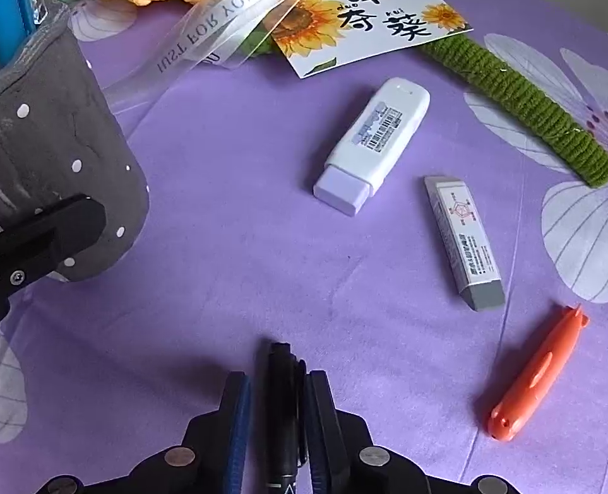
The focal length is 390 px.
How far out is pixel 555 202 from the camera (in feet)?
0.550

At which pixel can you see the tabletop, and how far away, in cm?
(218, 254), 15.3 cm

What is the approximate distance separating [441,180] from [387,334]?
70 mm

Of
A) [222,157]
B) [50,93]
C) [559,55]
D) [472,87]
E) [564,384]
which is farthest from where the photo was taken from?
[559,55]

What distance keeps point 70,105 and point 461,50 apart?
0.624ft

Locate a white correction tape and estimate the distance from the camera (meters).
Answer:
(374, 143), 0.159 meters

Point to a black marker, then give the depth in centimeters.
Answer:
[280, 481], 10.9 centimeters

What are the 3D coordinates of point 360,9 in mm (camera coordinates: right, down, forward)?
(34, -135, 190)

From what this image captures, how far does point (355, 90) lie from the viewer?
19.6 centimetres

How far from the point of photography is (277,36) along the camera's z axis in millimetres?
184

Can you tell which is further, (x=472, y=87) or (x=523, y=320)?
(x=472, y=87)

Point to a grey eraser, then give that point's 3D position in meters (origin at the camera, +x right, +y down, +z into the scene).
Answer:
(463, 242), at (0.063, -0.003, 0.145)

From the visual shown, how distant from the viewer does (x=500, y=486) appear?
6.4 centimetres

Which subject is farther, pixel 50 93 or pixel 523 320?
pixel 523 320

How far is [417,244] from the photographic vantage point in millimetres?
156

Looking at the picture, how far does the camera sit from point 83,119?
10.4 cm

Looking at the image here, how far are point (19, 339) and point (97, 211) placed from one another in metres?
0.079

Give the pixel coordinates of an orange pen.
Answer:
[538, 374]

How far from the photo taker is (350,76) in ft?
0.659

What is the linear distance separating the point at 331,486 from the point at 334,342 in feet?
0.228

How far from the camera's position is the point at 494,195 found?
168mm

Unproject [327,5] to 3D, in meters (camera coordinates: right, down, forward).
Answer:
(0.015, -0.138, 0.191)
